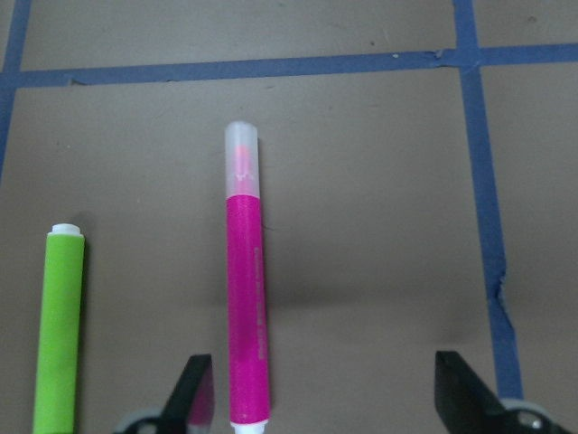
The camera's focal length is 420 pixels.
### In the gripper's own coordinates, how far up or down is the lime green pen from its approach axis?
up by 8 millimeters

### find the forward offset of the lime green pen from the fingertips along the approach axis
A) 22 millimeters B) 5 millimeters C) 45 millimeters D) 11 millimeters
A) 22 millimeters

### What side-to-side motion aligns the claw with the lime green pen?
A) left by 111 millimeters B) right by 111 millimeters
A) left by 111 millimeters

